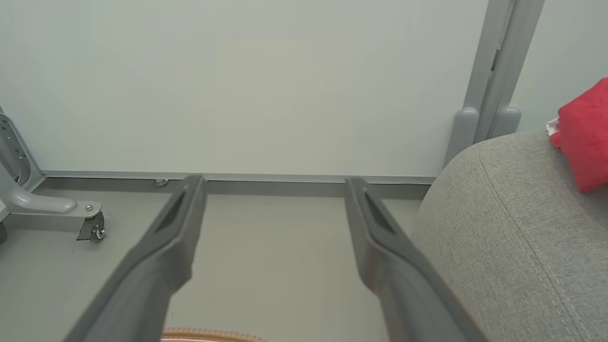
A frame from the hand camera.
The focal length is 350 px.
is the spot at pixel (325, 31) more distant from the lens than the spot at pixel (42, 111)
True or false?
False.
Which is the far one, the spot at pixel (25, 207) or the spot at pixel (496, 277)? Reply in plain English.
The spot at pixel (25, 207) is further.
How far off is the spot at pixel (435, 229) from whoever took this picture? In mm, please. Reply in plain English.
Approximately 400 mm.
Estimate the real-world distance between the spot at pixel (496, 277) and the spot at pixel (25, 207). In mm, please. Reply in plain English.
Roughly 882 mm in a straight line.
I'd like the distance from the camera to the spot at pixel (588, 278). In mm, please. Reply in plain English.
The spot at pixel (588, 278) sits about 243 mm away.
How far back from the lens is the spot at pixel (165, 142)? In mm, please. Reply in plain English.
The depth is 751 mm.
